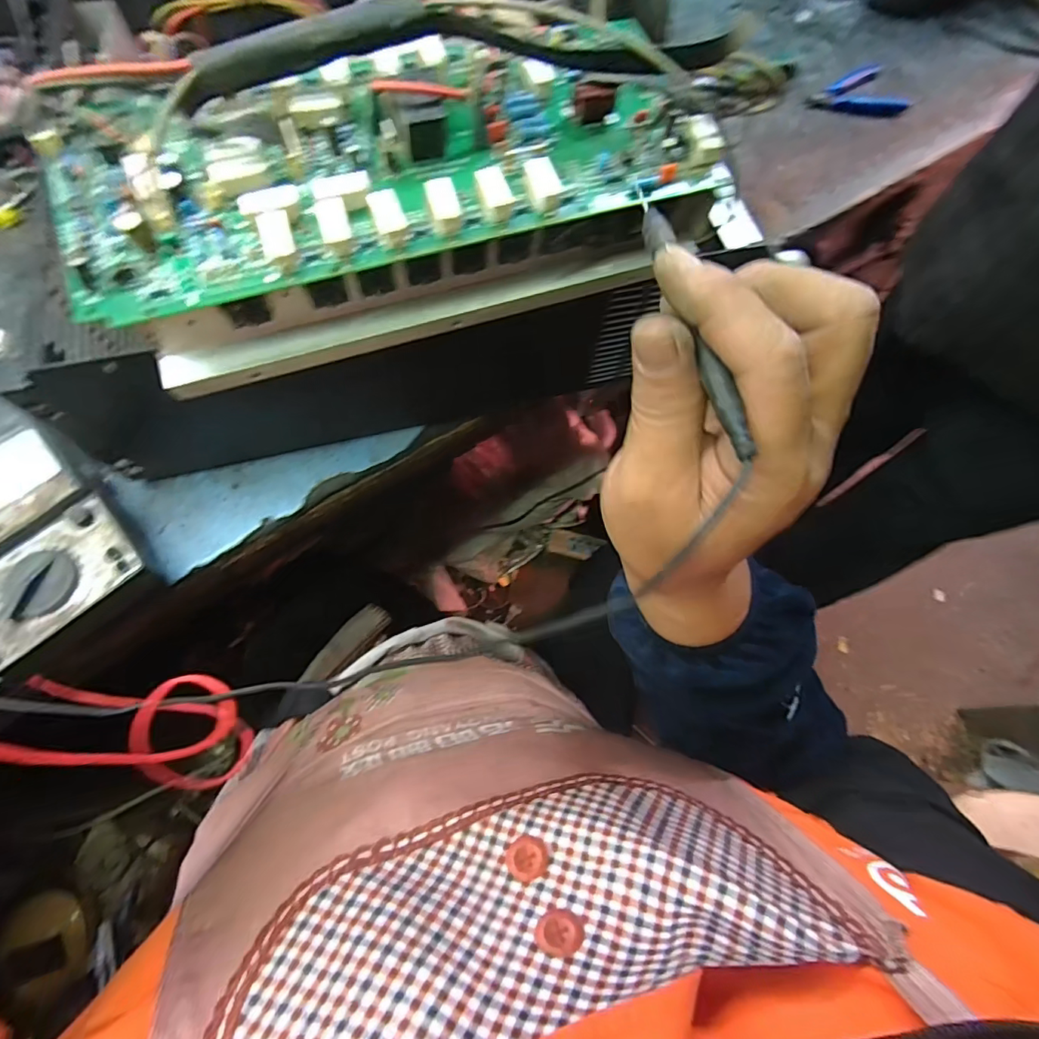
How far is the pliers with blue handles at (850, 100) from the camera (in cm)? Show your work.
Edge pixels: (809, 98), (909, 108)
Real span ≈ 12.0 cm
Span in the image = sqrt((909 - 809)^2 + (108 - 98)^2) = 100 px
Focal length ≈ 510 px
Distance = focal length * real span / span in the image = 510 * 12.0 / 100 = 61.2 cm
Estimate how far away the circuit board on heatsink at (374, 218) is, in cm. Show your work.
Edge pixels: (61, 261), (720, 128)
Real span ≈ 35.0 cm
Span in the image = sqrt((720 - 61)^2 + (261 - 128)^2) = 672 px
Distance = focal length * real span / span in the image = 510 * 35.0 / 672 = 26.6 cm
